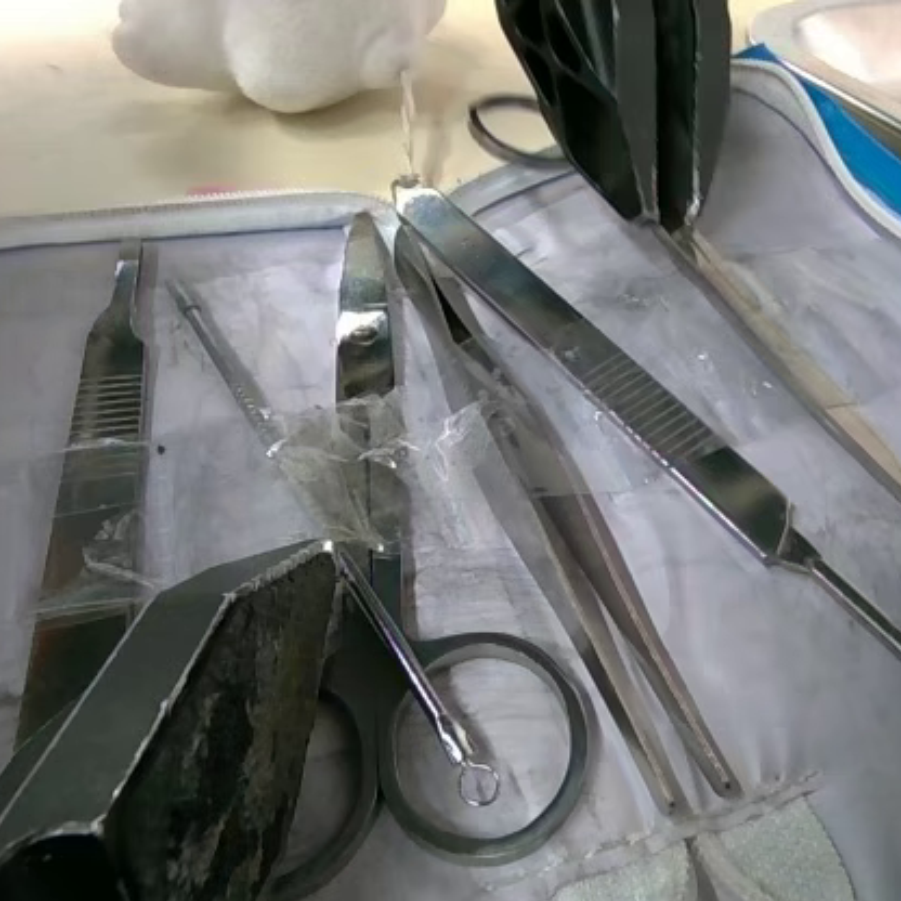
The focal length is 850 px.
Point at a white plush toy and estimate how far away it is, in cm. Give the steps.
Position in the image: (295, 55)
Edges: (120, 56), (414, 56)
Span in the image = 414 − 120 = 294 px
Real span ≈ 7.4 cm
Distance from the camera = focal length × real span / span in the image = 850 × 7.4 / 294 = 21.4 cm
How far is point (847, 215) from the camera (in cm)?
15.4
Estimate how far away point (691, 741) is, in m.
0.095
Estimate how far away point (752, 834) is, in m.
0.089
